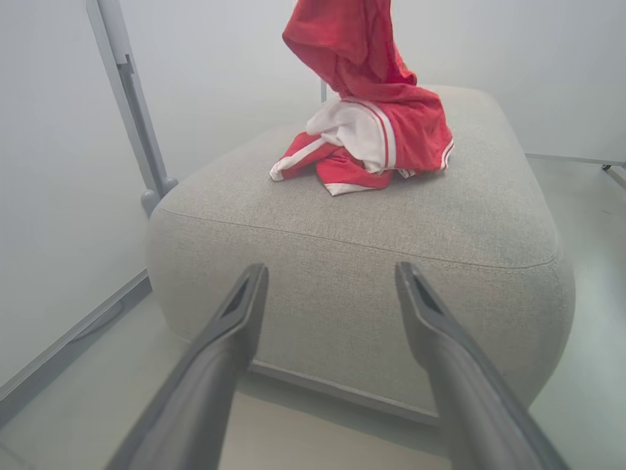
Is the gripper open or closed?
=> It is open.
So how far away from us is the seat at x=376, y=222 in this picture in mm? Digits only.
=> 333
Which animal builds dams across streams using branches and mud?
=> The beaver.
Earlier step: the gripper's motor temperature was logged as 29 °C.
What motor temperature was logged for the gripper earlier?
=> 29 °C.
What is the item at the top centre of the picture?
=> It is a piece of red and white fabric that looks like clothing.
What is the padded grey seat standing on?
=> The pale floor.
